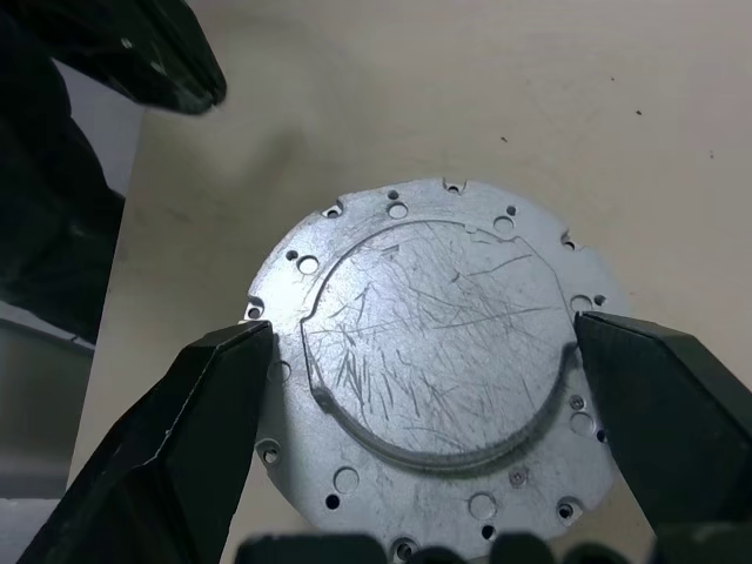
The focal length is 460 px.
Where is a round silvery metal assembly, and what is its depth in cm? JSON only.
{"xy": [429, 417], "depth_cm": 8.9}
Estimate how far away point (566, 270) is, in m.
0.102
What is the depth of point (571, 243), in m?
0.107
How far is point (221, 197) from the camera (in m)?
0.176
